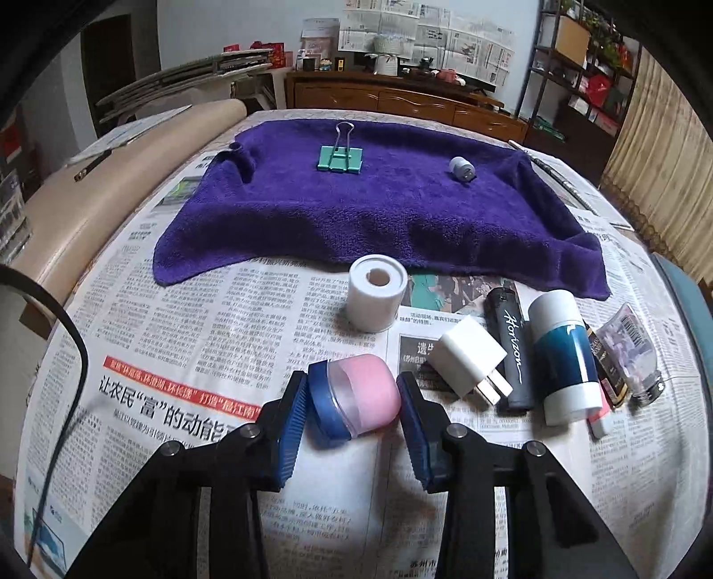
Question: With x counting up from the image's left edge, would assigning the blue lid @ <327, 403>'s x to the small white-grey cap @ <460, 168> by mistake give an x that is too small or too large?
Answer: Too small

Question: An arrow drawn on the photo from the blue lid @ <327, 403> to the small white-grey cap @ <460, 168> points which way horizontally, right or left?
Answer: Right

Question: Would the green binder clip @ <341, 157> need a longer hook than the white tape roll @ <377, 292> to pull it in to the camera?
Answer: Yes

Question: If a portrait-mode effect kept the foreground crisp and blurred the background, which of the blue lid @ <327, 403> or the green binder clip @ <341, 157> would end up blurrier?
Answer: The green binder clip

